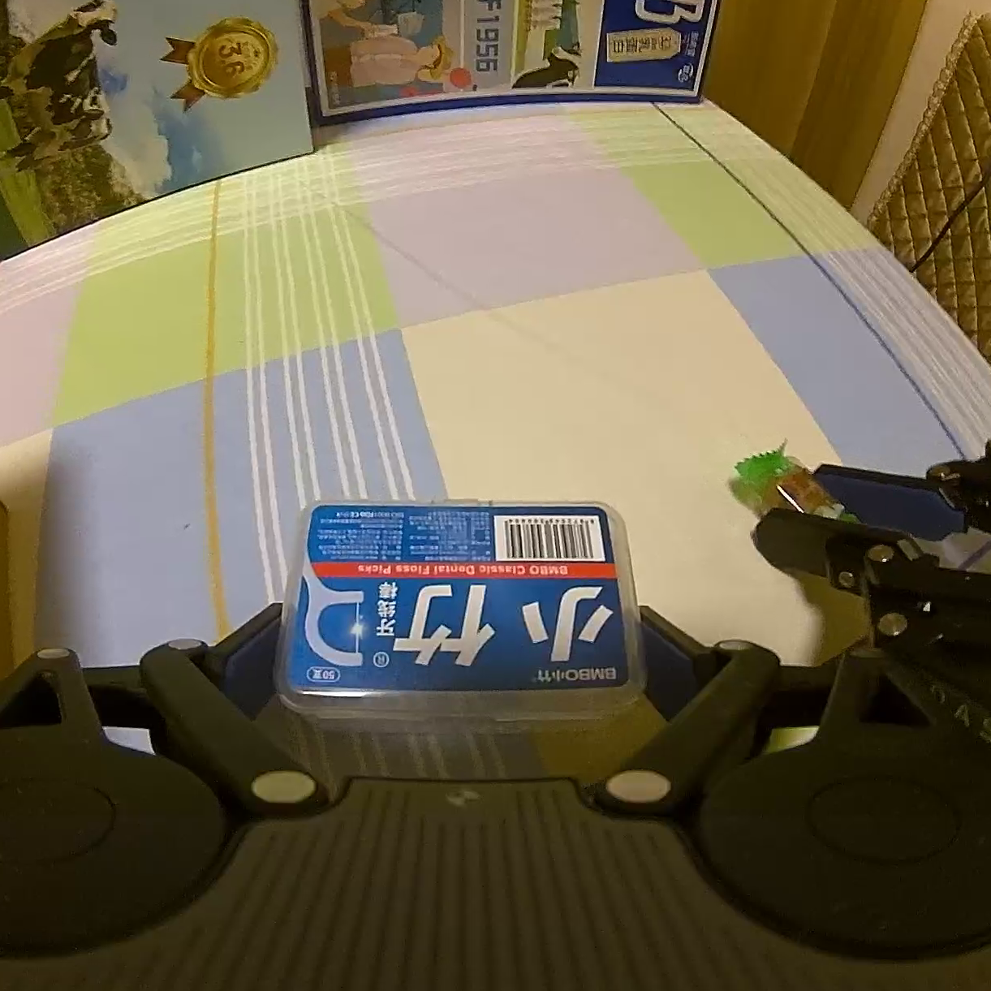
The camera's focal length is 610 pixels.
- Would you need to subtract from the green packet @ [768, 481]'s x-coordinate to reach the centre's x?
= yes
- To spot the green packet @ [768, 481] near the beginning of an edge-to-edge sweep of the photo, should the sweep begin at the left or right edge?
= right
